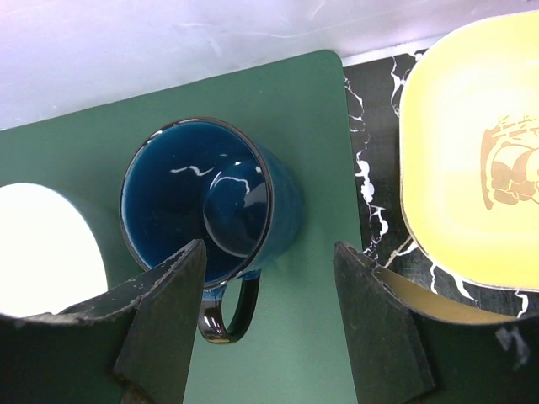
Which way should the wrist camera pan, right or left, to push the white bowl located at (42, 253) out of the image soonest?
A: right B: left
A
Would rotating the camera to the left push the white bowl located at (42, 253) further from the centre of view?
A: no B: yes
A
